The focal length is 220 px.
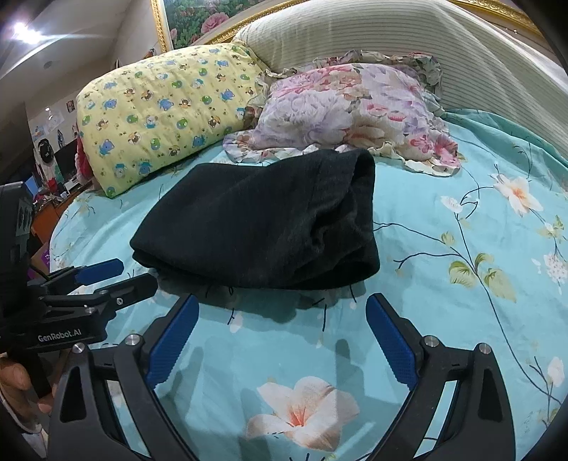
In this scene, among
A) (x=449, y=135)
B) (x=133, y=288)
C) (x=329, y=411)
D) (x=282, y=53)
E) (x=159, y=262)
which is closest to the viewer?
(x=329, y=411)

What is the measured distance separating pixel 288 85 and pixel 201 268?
45.5 centimetres

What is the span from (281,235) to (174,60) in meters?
0.587

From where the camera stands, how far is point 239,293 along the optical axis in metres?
0.187

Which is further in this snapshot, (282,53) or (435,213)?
(282,53)

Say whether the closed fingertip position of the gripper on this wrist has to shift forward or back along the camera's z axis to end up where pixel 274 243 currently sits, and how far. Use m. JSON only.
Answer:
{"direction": "forward", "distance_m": 0.022}

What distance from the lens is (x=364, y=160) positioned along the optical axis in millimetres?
168

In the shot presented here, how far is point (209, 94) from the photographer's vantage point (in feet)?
1.386

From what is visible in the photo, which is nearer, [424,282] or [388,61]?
[424,282]

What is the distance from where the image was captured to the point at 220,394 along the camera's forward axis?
0.117m

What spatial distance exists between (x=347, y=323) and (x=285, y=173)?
0.129m

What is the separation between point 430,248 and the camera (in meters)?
0.176

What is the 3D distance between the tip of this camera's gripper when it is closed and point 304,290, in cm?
5.3

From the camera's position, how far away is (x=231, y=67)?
448 millimetres

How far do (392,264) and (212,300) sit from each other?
0.166m

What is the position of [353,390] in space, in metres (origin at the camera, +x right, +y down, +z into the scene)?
(0.046, 0.100, 0.108)

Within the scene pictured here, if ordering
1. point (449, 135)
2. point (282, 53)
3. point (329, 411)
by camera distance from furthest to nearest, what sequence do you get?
point (282, 53), point (449, 135), point (329, 411)

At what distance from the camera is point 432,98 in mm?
298

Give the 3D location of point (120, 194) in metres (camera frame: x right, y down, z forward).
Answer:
(-0.360, -0.088, 0.384)

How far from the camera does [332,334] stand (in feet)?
0.471

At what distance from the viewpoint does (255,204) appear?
0.177 m

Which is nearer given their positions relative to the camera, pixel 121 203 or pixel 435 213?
pixel 435 213

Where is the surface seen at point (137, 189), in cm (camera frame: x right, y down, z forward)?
(-31.8, -9.8, 39.7)

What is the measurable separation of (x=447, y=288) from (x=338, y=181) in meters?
0.129

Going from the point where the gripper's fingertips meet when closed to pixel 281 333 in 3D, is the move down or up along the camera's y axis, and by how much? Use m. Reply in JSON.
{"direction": "down", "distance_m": 0.038}

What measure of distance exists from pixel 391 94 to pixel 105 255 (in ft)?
1.858

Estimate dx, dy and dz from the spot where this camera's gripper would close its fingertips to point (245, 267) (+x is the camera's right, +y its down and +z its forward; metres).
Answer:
(-0.028, -0.012, 0.025)
